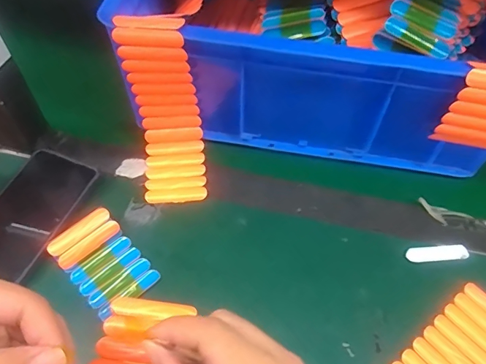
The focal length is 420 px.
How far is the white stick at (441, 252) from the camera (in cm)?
41.3
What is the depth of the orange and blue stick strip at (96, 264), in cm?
39.9
